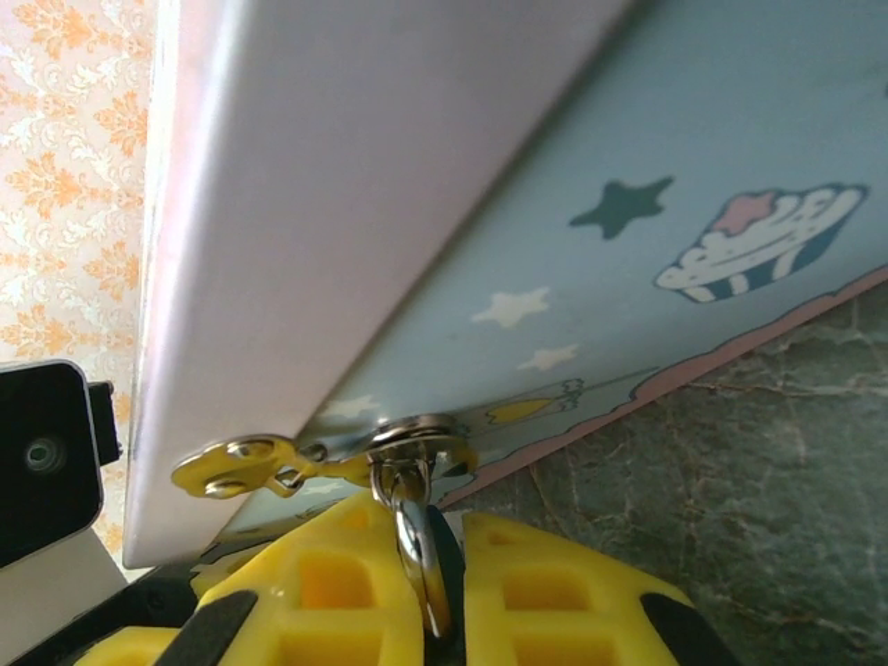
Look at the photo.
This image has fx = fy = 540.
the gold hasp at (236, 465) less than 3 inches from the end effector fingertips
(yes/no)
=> yes
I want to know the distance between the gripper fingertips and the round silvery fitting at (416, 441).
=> 2.9 centimetres
